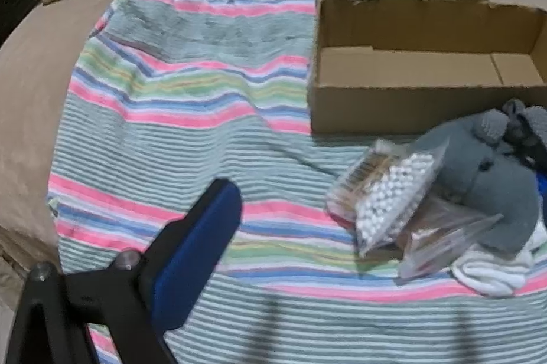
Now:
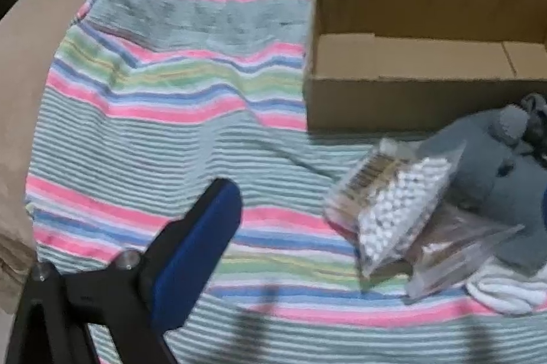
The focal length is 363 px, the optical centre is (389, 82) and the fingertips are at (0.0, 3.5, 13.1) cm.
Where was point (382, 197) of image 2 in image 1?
[376, 188]
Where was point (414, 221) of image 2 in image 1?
[404, 208]
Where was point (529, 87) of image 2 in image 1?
[511, 93]
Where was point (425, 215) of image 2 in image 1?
[413, 203]
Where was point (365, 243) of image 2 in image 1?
[362, 228]
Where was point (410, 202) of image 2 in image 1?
[400, 192]
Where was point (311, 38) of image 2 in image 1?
[314, 51]
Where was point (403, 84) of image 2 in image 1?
[398, 91]
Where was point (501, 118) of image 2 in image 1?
[483, 120]
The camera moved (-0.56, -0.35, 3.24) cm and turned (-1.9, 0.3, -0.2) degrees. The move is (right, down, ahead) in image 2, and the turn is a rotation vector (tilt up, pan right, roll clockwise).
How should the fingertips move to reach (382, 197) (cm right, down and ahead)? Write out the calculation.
In image 1: (376, 188)
Lens distortion: small
Without the rotation = (376, 188) rotated by (1.9, -0.3, 0.2) degrees = (374, 175)
Parallax in y = 175 - 197 = -22 px
Pixels from centre = 175 - 82 = 93 px
Depth = (focal length * move down - pixels from centre * move ahead) / parallax = (363 * (-0.35) - 93 * 3.24) / (-22) = (-127.05 - 301.32) / (-22) = -428.37 / (-22) = 19.5 cm
Right of the camera: about -0.4 cm
Down from the camera: about 6.4 cm
From the fingertips = (right, down, depth) - fingertips = (-0.4, 6.4, 19.5) - (0.0, 3.5, 13.1) = (-0.4, 2.9, 6.4) cm
Between the fingers? no
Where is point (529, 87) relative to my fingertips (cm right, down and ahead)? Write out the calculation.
In image 1: (511, 93)
Lens distortion: too large to triangulate
Depth: about 25.8 cm
Right of the camera: about 10.5 cm
Down from the camera: about 0.4 cm
From the fingertips = (right, down, depth) - fingertips = (10.5, 0.4, 25.8) - (0.0, 3.5, 13.1) = (10.5, -3.1, 12.7) cm
Between the fingers? no
